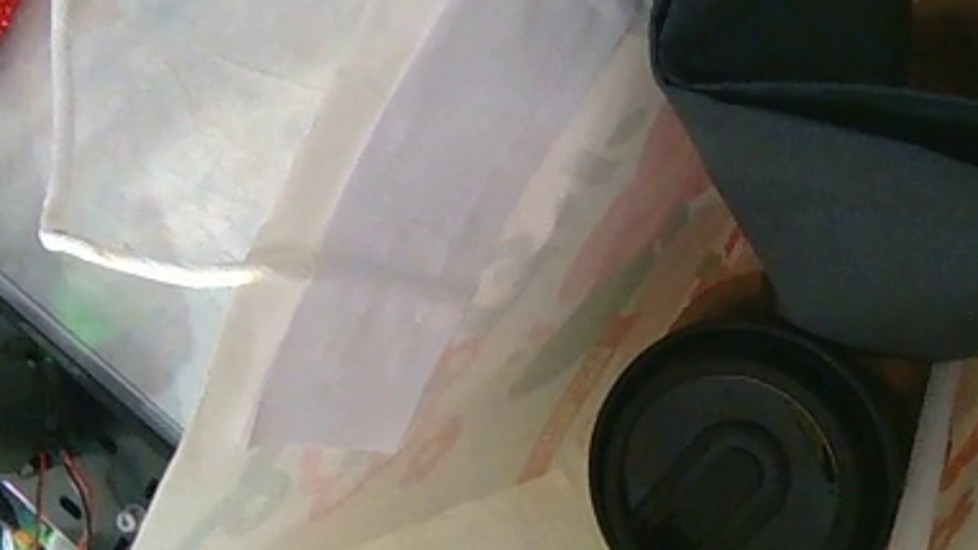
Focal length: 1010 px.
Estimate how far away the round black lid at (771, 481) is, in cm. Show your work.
Actual size ~ 8.3 cm
Edges: (595, 438), (896, 513)
Apparent size = sqrt((896 - 595)**2 + (513 - 438)**2) = 310 px
Distance = focal length * actual size / apparent size = 1010 * 8.3 / 310 = 27.0 cm
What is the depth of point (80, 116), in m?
0.498
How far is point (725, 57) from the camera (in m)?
0.169
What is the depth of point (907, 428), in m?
0.280
